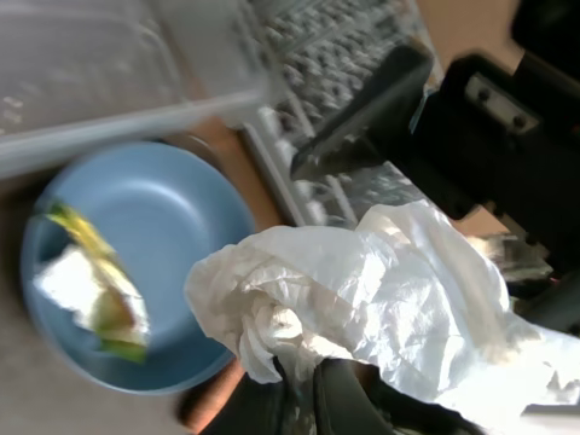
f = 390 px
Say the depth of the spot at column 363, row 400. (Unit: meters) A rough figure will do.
Maybe 0.06 meters.
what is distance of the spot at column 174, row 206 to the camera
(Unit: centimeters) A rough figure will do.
The spot at column 174, row 206 sits about 38 centimeters away.
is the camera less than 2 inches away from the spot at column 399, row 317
no
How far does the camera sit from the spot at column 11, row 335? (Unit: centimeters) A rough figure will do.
I'd estimate 28 centimeters.
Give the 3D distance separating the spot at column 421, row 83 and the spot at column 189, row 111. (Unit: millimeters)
I get 194 millimeters.
